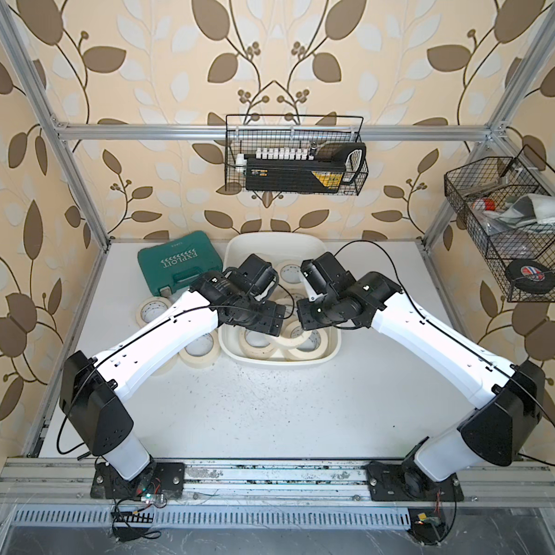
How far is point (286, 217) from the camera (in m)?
1.197
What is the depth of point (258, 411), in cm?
85.5
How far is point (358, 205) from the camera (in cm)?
115.1
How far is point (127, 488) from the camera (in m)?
0.686
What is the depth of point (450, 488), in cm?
74.2
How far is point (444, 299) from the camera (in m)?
1.101
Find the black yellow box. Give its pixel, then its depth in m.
(335, 167), 0.849 m
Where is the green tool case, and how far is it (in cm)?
(161, 266), 110.6 cm
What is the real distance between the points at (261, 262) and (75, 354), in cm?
31.7
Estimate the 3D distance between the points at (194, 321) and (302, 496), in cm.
51.7
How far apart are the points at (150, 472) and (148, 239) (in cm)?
80.6
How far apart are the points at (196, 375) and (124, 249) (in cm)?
57.0
